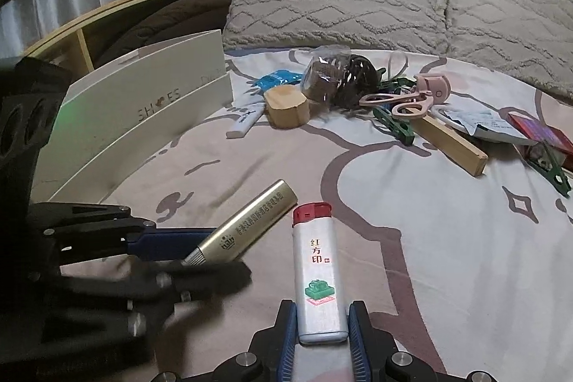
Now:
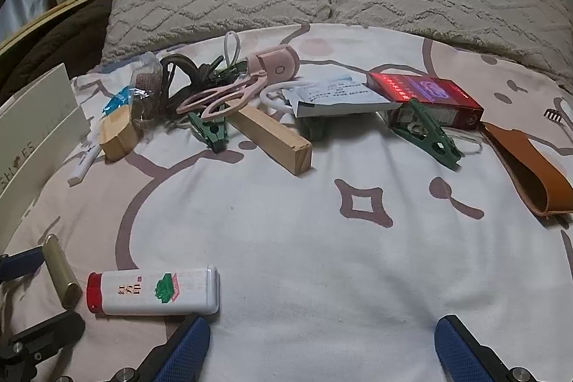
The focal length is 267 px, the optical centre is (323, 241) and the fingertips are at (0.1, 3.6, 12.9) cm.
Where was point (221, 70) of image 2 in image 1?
[384, 80]
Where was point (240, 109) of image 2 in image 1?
[423, 117]
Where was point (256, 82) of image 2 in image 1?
[425, 99]
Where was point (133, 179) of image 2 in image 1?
[326, 146]
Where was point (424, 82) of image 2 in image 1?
[544, 128]
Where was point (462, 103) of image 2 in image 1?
[570, 150]
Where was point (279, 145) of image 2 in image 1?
[465, 152]
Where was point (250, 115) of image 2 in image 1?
[435, 124]
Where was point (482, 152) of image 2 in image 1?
out of view
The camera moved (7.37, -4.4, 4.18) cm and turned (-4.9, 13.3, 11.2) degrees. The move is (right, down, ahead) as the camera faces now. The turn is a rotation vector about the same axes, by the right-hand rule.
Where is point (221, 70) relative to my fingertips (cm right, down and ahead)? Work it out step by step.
Same point in image 1: (384, 80)
Lens distortion: too large to triangulate
Estimated depth ≈ 21.0 cm
Right of the camera ≈ -10.0 cm
Down from the camera ≈ -16.9 cm
Offset = (right, down, depth) - fingertips = (-10.0, -16.9, 21.0) - (0.1, 3.6, 12.9) = (-10.1, -20.5, 8.1) cm
Would the fingertips close on that exact spot? no
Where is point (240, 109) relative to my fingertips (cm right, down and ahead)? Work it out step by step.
Same point in image 1: (423, 117)
Lens distortion: too large to triangulate
Estimated depth ≈ 16.4 cm
Right of the camera ≈ -5.8 cm
Down from the camera ≈ -9.2 cm
Offset = (right, down, depth) - fingertips = (-5.8, -9.2, 16.4) - (0.1, 3.6, 12.9) = (-5.9, -12.8, 3.5) cm
Would the fingertips close on that exact spot? no
